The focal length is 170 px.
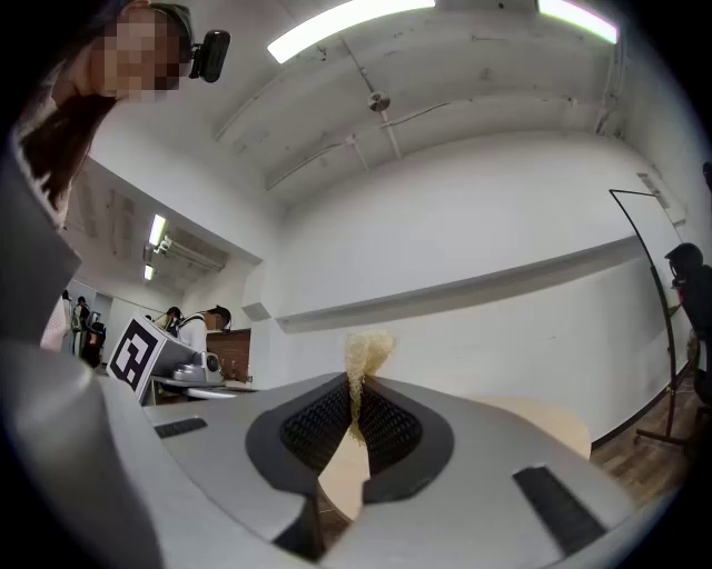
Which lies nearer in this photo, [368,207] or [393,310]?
[393,310]

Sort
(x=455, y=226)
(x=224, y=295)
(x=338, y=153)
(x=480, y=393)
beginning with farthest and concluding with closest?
(x=224, y=295), (x=338, y=153), (x=455, y=226), (x=480, y=393)

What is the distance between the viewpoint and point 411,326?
111.2cm

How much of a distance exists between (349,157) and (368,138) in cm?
29.1

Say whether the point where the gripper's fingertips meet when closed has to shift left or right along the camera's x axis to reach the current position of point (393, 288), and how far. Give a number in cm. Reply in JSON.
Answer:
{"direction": "right", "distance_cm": 23.8}

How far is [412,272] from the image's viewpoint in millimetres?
1075

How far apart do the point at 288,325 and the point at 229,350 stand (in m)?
1.434

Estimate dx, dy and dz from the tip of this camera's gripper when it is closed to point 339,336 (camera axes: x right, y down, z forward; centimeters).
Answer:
(-14.4, 34.4, 122.8)

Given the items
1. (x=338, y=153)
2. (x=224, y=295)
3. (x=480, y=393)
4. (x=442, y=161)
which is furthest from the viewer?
(x=224, y=295)

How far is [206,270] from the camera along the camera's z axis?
3536 millimetres

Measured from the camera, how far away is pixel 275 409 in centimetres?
6.3

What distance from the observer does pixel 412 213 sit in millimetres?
1217

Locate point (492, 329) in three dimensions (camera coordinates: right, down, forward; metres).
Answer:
(0.834, 0.262, 0.874)

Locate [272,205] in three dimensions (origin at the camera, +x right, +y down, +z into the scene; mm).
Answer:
(-1111, -1063, 1903)

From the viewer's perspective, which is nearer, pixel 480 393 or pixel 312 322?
pixel 480 393

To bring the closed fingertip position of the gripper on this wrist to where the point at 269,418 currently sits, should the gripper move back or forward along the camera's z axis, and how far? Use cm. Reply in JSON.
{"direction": "back", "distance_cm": 5.0}

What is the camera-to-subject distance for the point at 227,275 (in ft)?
8.904

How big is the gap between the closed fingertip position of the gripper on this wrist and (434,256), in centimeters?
109.2

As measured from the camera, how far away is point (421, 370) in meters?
0.993

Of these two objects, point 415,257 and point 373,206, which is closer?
point 415,257

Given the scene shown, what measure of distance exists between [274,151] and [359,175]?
1068mm

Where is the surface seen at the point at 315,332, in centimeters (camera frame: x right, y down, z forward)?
(-38.5, 40.6, 145.3)

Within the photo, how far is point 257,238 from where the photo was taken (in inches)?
65.57

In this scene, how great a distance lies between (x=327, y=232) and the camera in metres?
1.581

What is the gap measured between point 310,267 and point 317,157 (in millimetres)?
1199

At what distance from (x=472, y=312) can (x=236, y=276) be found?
3226 millimetres

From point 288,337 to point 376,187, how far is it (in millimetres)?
1719
